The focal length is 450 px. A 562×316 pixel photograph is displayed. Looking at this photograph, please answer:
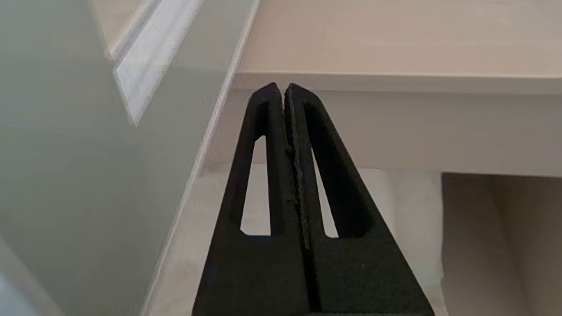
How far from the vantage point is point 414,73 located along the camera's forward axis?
283 millimetres

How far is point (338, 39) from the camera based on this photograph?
31.0cm

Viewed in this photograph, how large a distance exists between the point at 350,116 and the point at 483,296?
1.725 ft

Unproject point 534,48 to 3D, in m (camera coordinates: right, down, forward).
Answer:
(0.164, -0.072, 0.298)

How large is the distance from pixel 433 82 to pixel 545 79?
65 millimetres

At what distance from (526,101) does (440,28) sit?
73 millimetres

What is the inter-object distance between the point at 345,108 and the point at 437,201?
1.092ft

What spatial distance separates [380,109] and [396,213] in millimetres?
264

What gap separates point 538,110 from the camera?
302mm

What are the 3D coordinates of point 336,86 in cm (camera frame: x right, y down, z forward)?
(3.5, -4.7, 29.3)

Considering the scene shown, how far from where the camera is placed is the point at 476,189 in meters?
0.82

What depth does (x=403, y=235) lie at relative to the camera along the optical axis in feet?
1.88

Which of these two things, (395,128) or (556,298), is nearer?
(395,128)

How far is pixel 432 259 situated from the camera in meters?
0.66

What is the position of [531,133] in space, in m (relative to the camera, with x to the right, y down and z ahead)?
(0.170, -0.017, 0.319)

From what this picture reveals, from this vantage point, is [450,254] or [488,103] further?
[450,254]

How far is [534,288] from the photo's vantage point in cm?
68.0

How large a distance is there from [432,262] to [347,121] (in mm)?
424

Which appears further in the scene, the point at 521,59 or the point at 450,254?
the point at 450,254

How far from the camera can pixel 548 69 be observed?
28.4cm

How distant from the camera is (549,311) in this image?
644 mm
